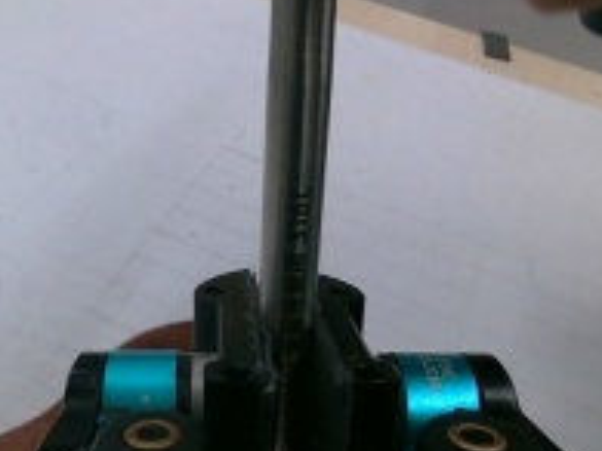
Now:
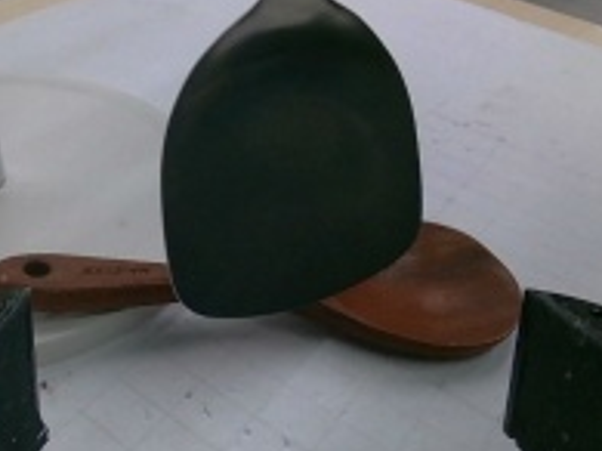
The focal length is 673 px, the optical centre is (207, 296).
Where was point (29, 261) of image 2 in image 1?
out of view
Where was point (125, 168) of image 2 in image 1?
out of view
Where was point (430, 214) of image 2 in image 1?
hidden
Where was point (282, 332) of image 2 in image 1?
out of view
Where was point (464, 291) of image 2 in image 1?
hidden
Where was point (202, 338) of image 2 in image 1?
out of view
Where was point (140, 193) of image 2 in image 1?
out of view
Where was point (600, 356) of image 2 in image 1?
on the gripper
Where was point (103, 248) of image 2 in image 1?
out of view
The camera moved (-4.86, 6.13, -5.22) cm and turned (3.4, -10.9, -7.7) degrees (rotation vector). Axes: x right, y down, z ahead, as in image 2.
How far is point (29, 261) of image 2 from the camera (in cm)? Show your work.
In image 1: out of view, so can't triangulate
Depth ~ 24.6 cm
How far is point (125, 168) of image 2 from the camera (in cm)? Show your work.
In image 1: out of view, so can't triangulate
Depth ~ 32.2 cm
